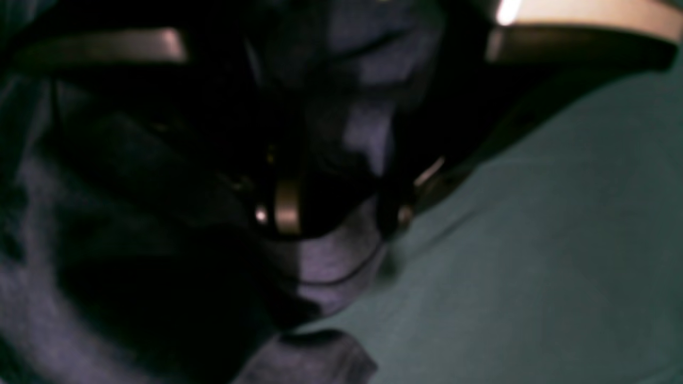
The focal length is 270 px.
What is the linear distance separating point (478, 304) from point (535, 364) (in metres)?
0.045

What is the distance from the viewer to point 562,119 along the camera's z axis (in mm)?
140

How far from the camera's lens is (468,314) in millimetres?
149

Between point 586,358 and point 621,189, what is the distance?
93mm

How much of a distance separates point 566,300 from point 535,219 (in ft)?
0.152

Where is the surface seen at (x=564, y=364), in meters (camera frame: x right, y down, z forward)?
(0.120, 0.093, 0.153)

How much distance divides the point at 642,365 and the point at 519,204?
5.04 inches

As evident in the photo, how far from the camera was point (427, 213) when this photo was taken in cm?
14.3

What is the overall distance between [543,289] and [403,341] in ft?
0.255

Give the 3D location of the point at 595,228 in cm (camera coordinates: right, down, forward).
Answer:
(13.0, 1.9, 14.6)

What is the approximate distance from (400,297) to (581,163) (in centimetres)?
11.3

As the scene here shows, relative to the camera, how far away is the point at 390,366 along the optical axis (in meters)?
0.151

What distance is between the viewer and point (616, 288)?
5.88 inches

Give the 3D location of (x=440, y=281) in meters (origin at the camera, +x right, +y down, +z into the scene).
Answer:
(0.053, 0.048, 0.147)

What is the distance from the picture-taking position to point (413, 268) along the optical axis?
0.146m

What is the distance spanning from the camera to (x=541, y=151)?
14.2 centimetres

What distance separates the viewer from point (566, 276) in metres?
0.148

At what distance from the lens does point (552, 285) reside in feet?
0.487
